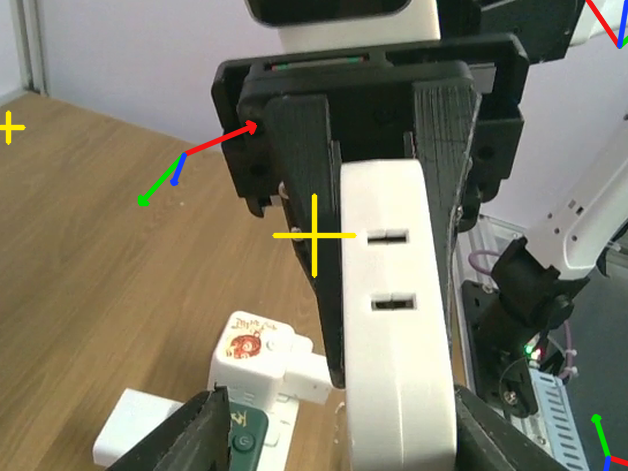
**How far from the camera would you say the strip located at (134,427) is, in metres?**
0.306 meters.

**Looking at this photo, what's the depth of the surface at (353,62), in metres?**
0.136 meters.

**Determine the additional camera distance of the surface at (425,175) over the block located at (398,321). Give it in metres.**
0.037 meters.

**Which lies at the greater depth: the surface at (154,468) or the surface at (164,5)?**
The surface at (164,5).

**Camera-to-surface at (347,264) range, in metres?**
0.086 meters.

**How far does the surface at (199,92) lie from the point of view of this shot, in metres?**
0.745 meters.

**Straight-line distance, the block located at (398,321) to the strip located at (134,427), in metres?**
0.291 meters.

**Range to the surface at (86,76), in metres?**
0.760 meters.

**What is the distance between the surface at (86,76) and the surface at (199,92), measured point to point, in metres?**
0.192 meters.

